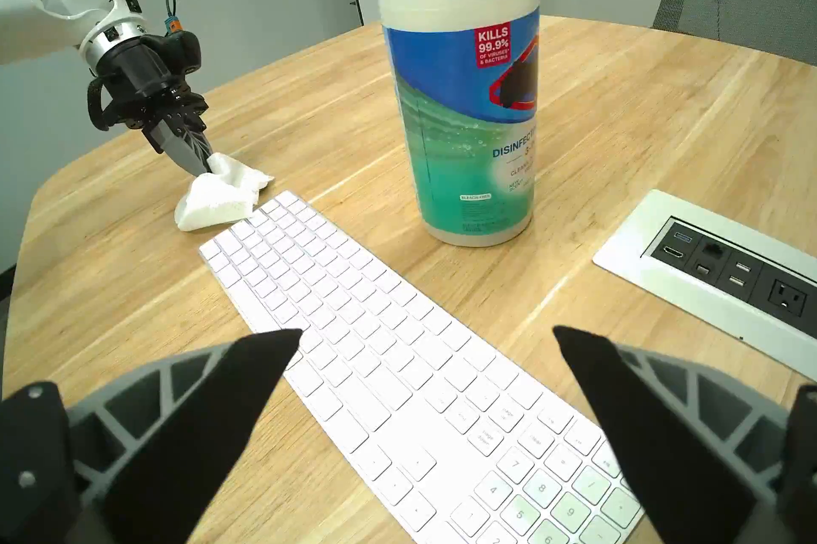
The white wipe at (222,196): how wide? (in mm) 69
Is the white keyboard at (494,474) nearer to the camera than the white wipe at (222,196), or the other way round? white keyboard
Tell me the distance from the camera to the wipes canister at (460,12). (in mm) 230
